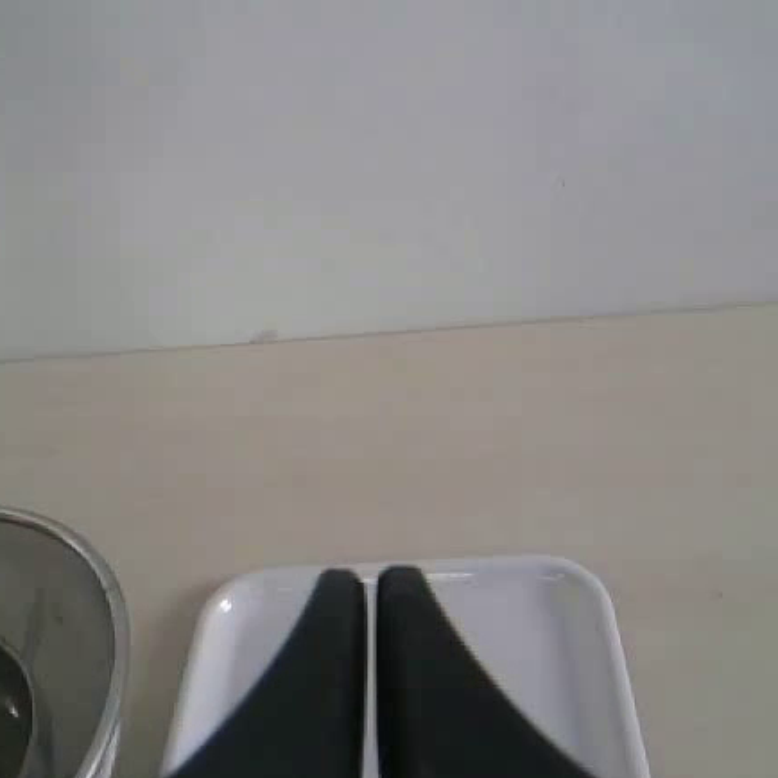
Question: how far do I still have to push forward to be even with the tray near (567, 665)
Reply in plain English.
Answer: 9.2 inches forward.

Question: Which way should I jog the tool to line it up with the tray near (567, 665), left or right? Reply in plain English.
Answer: Easy: right.

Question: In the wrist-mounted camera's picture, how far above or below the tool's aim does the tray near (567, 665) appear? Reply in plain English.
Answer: Go 7.3 inches down.

